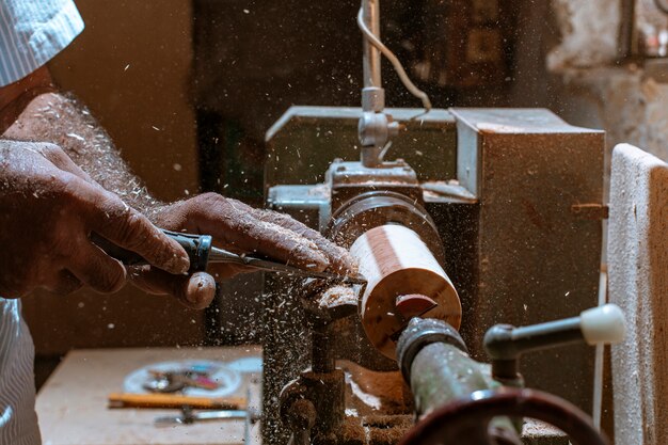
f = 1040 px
I need the length of the wooden cylinder workpiece at column 399, row 279. (in mm) Digits only. Answer: 98
Roughly how far is the white cable at column 393, row 62 from the wooden cylinder workpiece at column 399, row 279 in the actual scene, in mm? Digits only. Answer: 317
Please tell me whether the white cable at column 393, row 62 or the wooden cylinder workpiece at column 399, row 279 is farther from the camera. Answer: white cable
For this image, determine the depth of the metal lever handle at column 549, row 337. (in mm) Digits only. Answer: 603
how wide the white cable at column 393, row 62 is, in mm? Digits only. Answer: 8
Could you tell me the width of the wooden cylinder workpiece at column 399, row 279, in mm? Digits only. Answer: 62
